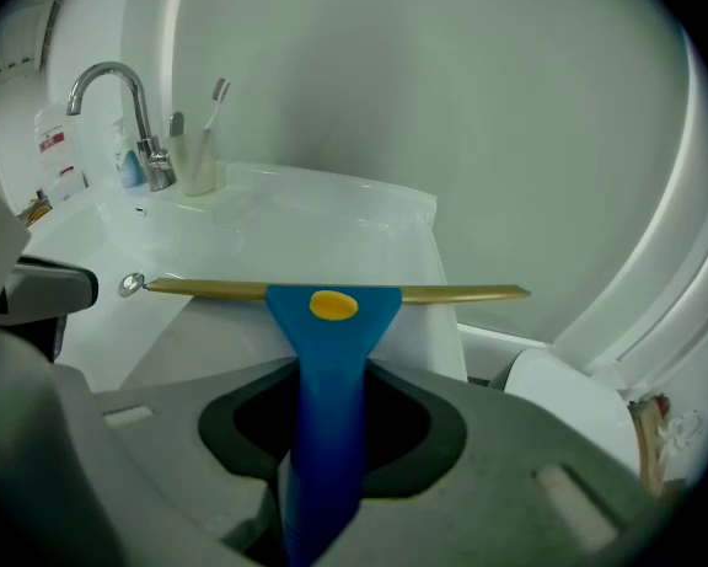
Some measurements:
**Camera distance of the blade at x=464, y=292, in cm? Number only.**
12.6

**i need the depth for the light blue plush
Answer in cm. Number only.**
Not in frame

